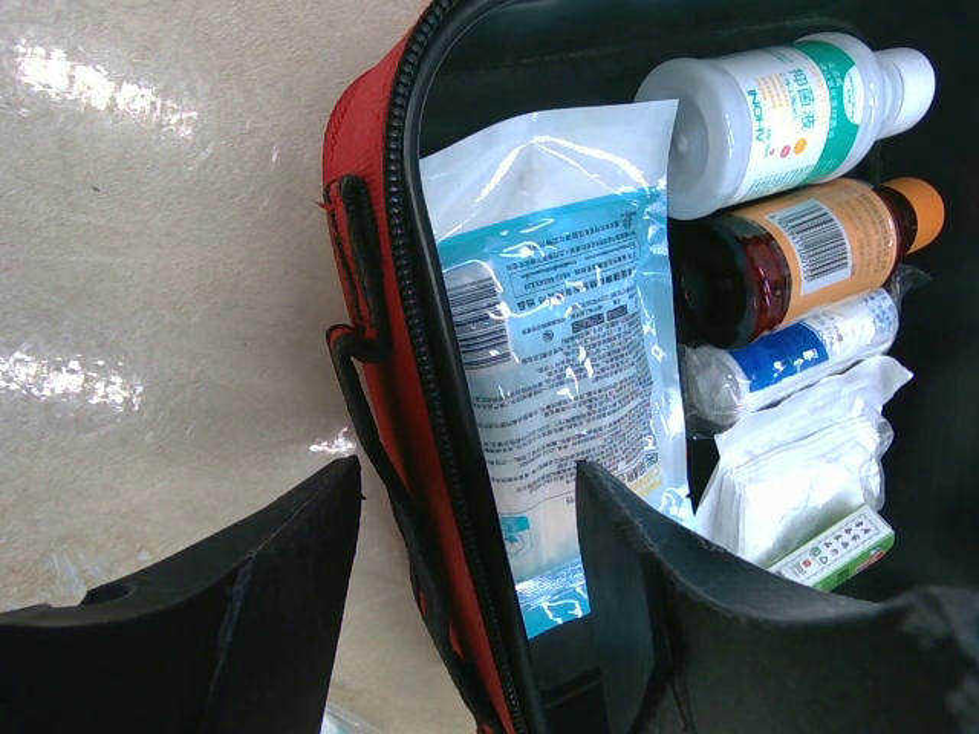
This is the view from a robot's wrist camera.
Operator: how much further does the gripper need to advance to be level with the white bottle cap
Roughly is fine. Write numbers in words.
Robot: Twelve centimetres
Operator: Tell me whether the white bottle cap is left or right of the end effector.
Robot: Right
